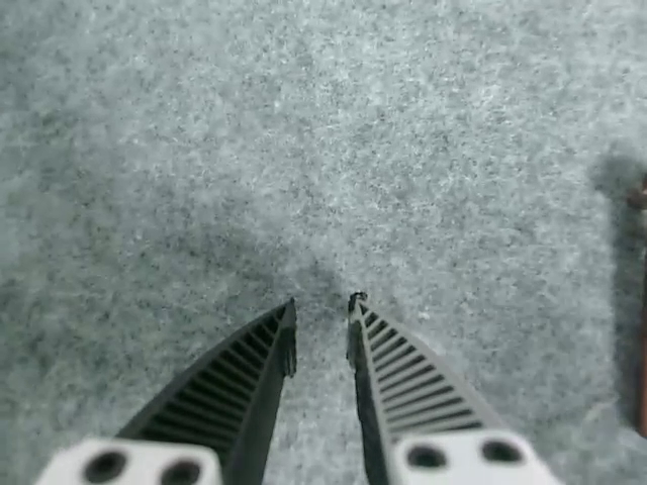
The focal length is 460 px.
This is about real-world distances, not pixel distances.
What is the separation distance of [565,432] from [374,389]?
0.074 m

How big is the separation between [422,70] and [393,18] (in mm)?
19

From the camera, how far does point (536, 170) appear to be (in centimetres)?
13.8

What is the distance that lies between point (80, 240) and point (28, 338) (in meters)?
0.032

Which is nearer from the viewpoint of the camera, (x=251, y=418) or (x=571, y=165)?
(x=251, y=418)

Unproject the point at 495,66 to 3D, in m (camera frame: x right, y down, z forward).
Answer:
(0.054, -0.054, 0.141)

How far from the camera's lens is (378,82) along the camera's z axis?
0.141 metres

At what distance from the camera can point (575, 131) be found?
0.139 metres

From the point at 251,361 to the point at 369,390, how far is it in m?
0.029

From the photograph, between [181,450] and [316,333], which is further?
[316,333]

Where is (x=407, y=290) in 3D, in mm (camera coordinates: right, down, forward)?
(25, 14, 134)

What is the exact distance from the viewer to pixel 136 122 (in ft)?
0.460

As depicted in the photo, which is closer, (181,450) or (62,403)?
(181,450)

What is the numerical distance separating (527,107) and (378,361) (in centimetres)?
9.3

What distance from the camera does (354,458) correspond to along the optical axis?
12.8 cm

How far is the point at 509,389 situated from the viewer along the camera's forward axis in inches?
5.13

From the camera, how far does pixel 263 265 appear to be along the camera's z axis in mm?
135

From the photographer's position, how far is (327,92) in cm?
14.1

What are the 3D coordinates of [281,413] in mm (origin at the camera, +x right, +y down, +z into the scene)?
(-12, 49, 130)

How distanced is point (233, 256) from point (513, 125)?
9.3 centimetres

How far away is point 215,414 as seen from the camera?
88 mm
